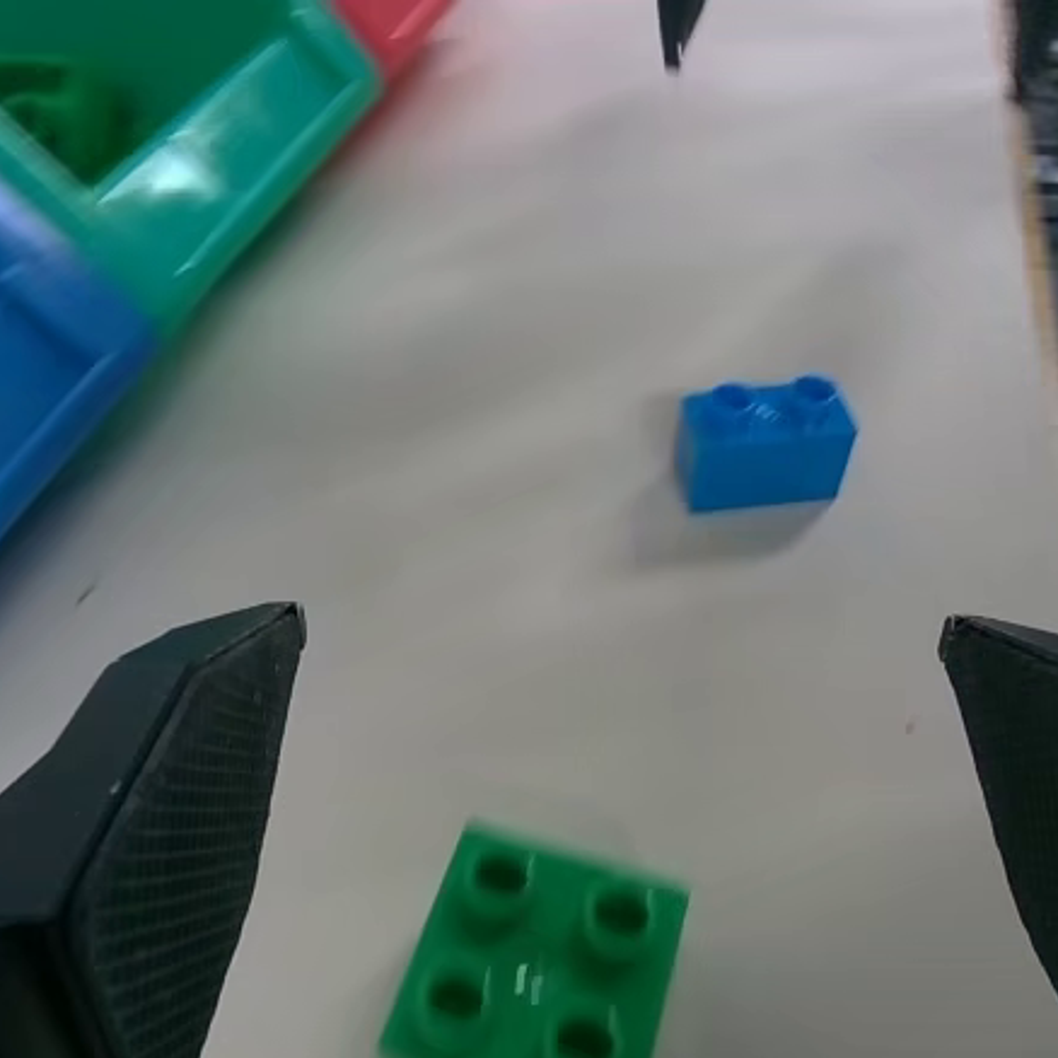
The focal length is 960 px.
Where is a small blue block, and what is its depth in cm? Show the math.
Pixel: (754, 445)
Endpoints: (759, 386), (771, 504)
Size in the image = √((771 - 759)² + (504 - 386)²) = 119 px
Real size ≈ 2.4 cm
Distance from the camera = focal length · real size / size in the image = 960 · 2.4 / 119 = 19.4 cm
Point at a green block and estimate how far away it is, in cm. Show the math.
Pixel: (527, 1008)
Endpoints: (418, 942), (657, 1021)
Size in the image = √((657 - 418)² + (1021 - 942)²) = 252 px
Real size ≈ 3.1 cm
Distance from the camera = focal length · real size / size in the image = 960 · 3.1 / 252 = 11.8 cm
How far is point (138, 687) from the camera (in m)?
0.074
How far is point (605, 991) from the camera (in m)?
0.116
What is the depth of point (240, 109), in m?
0.223
